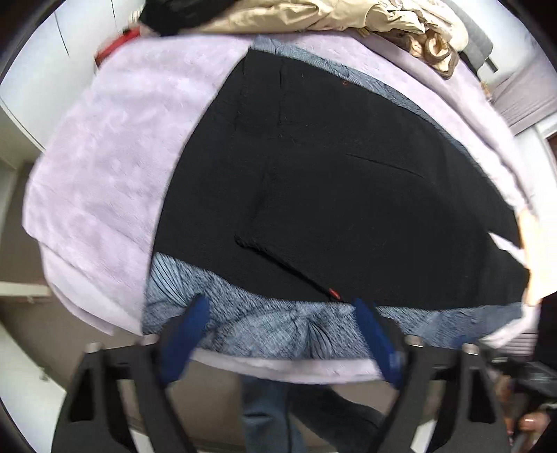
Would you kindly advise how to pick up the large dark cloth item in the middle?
Grip it gently by an edge and lift slowly so that it doesn't snag or pull the cover beneath.
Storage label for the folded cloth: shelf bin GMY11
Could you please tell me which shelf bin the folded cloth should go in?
Shelf bin GMY11
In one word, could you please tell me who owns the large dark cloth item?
Unknown
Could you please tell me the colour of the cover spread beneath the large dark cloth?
Pale pinkish lilac
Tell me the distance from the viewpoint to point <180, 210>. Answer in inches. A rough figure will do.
about 6 inches
